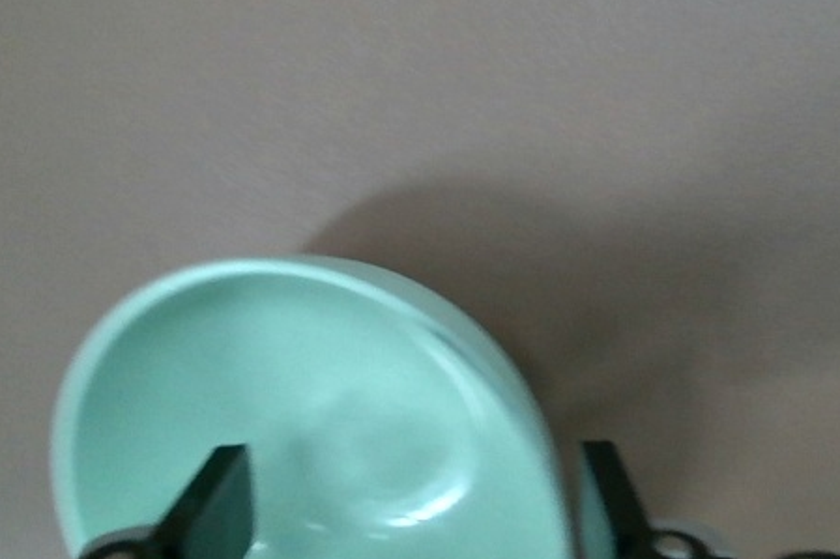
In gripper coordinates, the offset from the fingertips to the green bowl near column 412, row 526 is 4 millimetres left, 38 millimetres down and 38 millimetres forward.
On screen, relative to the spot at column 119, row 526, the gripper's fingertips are higher.
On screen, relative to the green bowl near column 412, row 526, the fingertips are higher.
